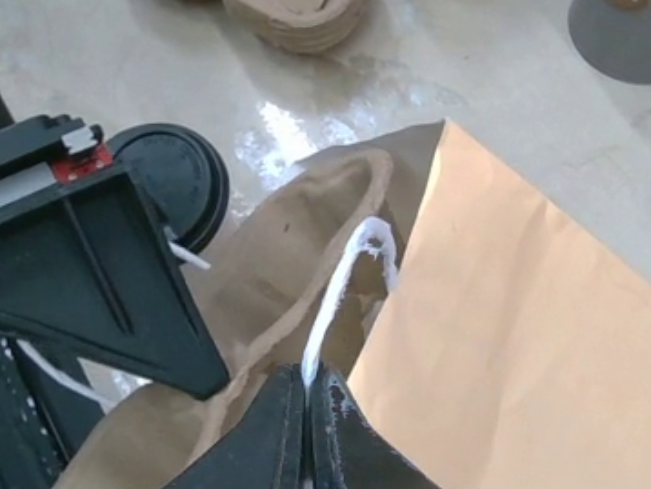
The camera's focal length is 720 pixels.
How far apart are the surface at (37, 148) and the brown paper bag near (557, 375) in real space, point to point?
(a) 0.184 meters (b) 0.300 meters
(a)
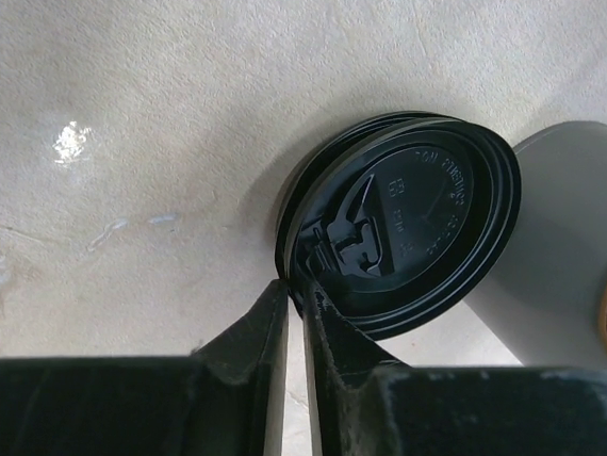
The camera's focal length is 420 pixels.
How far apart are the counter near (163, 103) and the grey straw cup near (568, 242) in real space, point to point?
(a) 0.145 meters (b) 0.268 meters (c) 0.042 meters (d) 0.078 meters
(a)
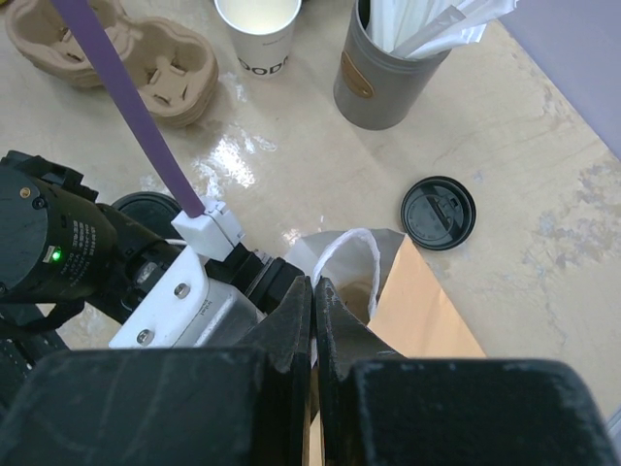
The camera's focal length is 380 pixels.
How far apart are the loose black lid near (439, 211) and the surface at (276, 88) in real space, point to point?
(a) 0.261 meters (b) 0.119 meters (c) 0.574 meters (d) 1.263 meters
(a)
